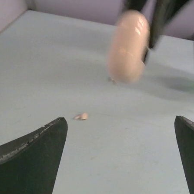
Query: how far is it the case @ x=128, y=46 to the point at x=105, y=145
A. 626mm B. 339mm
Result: B
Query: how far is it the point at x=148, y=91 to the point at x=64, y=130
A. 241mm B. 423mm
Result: B
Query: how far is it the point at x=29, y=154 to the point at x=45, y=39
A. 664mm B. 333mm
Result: A
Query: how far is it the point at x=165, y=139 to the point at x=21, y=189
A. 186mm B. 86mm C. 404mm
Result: C
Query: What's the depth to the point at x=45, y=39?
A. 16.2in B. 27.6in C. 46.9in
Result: B
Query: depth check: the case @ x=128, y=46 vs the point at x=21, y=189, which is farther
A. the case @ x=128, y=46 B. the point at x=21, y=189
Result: A
